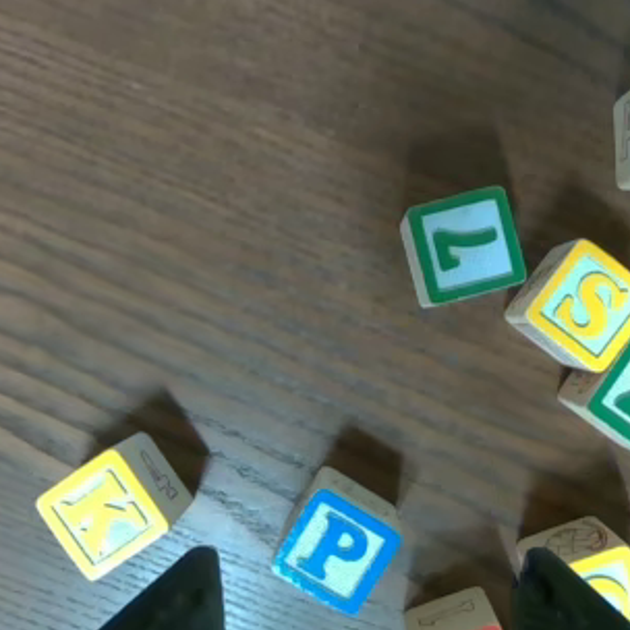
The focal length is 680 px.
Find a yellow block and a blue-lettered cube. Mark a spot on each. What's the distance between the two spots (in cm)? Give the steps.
Yellow block: pixel (98, 510), depth ≈ 19.9 cm
Blue-lettered cube: pixel (342, 527), depth ≈ 20.0 cm
Offset across the image ≈ 7.3 cm
Depth offset = 20.0 - 19.9 = 0.1 cm
Straight-line distance = sqrt(offset across the image^2 + depth offset^2) = sqrt(7.3^2 + 0.1^2) = 7.3 cm
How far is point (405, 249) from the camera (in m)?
0.209
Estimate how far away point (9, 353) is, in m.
0.227
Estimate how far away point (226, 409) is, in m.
0.229
